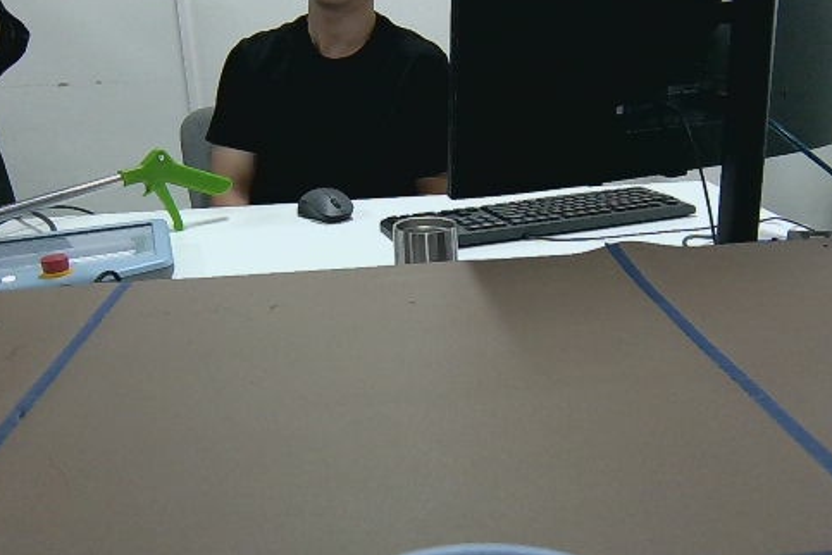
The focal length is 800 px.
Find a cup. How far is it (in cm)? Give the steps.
Location: (424, 238)
Opposite edges: (393, 239), (457, 239)
Span in pixels = 457 - 393 = 64 px
Real span: about 5.6 cm
Distance from the camera = focal length * real span / span in pixels = 800 * 5.6 / 64 = 70.0 cm
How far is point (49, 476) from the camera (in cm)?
37.3
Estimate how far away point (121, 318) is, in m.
0.569
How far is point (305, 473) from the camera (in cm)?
37.1
